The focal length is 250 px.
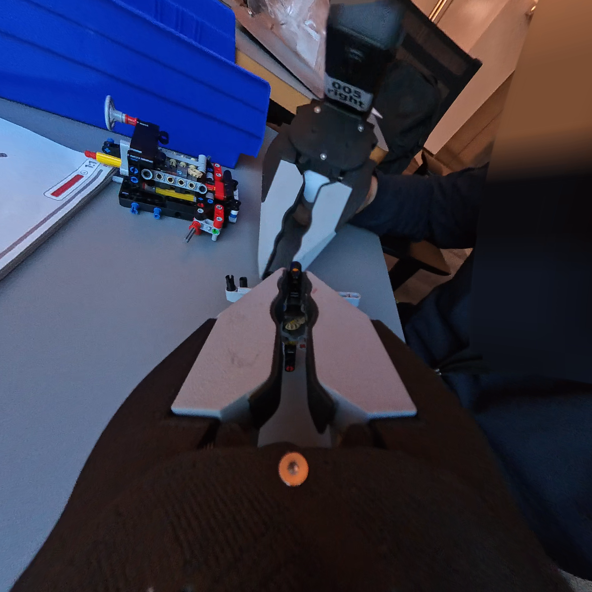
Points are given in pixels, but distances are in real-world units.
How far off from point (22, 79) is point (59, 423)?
0.27 m

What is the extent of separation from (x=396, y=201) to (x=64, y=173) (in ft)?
1.24

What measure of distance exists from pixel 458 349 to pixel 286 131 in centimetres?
30.5

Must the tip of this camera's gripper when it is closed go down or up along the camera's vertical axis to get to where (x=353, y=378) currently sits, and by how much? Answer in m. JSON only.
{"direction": "down", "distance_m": 0.039}

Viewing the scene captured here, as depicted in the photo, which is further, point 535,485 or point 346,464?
point 535,485

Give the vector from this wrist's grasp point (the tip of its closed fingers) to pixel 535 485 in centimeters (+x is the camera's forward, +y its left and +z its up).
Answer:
(7.3, -21.7, -18.7)

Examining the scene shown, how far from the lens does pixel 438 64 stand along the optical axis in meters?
1.02

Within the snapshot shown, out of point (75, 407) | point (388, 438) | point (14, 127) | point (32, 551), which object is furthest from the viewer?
point (14, 127)

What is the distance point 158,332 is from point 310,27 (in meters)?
0.58

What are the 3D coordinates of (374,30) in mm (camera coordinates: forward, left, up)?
(133, -42, 142)

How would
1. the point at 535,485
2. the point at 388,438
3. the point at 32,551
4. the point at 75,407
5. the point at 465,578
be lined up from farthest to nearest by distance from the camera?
1. the point at 535,485
2. the point at 75,407
3. the point at 32,551
4. the point at 388,438
5. the point at 465,578

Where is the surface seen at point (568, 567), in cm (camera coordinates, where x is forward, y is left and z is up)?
(24.5, -26.8, -26.8)

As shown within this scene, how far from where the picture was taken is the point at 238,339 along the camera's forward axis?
8.6cm

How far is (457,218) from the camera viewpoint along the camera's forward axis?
1.213 feet

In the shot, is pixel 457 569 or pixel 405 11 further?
pixel 405 11

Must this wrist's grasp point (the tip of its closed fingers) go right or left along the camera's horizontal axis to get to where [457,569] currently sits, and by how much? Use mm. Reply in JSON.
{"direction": "right", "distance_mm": 25}

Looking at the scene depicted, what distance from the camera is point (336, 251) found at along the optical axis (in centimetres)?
32.3

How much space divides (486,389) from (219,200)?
33.8 cm

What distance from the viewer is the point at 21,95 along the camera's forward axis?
206mm

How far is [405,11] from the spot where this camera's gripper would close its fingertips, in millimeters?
1384

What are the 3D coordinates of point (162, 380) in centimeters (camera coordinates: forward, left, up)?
(7.2, 3.9, -2.4)

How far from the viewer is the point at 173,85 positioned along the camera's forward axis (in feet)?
0.73

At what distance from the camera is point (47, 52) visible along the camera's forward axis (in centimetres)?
18.7

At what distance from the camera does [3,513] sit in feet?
0.33

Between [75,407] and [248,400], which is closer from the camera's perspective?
[248,400]

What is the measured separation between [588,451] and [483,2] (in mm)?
5978

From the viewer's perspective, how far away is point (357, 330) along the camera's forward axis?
0.09 m
